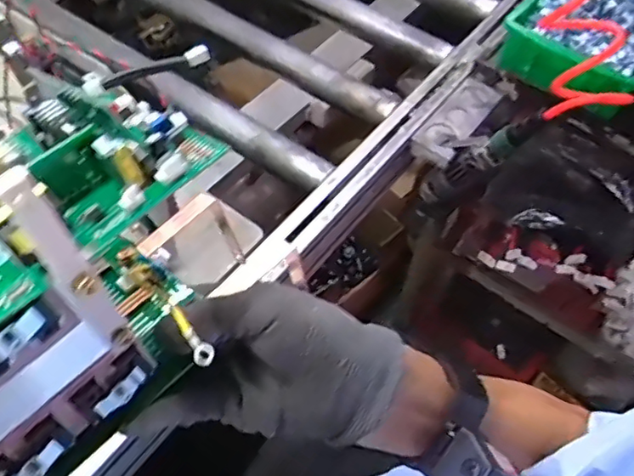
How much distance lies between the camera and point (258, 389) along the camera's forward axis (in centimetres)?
31.6

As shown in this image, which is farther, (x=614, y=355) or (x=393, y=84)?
(x=393, y=84)

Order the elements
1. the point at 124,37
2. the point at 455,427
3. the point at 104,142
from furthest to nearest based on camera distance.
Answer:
the point at 124,37, the point at 455,427, the point at 104,142

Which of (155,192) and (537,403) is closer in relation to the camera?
(155,192)

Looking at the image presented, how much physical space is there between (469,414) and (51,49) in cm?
37.8

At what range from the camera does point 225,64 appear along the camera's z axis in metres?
1.46

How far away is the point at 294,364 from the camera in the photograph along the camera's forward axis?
0.30m

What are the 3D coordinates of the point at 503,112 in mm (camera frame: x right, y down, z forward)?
(261, -176, 830)

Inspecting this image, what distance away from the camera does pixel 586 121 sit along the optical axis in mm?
770

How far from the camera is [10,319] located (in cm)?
22.5

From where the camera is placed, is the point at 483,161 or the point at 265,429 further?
the point at 483,161

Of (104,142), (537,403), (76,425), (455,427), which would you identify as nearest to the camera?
(104,142)

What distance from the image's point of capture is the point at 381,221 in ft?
4.46

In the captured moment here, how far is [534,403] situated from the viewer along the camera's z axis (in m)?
0.42

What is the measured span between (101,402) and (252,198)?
1060mm

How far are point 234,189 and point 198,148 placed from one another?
1069mm

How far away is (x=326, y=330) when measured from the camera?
1.001 feet

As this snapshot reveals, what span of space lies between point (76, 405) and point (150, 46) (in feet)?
6.60

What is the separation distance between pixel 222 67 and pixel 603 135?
976 mm

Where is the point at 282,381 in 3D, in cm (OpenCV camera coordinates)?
(-1.8, 7.6, 31.3)

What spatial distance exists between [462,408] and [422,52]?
0.68 m

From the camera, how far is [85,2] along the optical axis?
198.1 cm

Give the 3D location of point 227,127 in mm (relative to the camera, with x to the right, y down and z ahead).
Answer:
(-116, -142, 767)
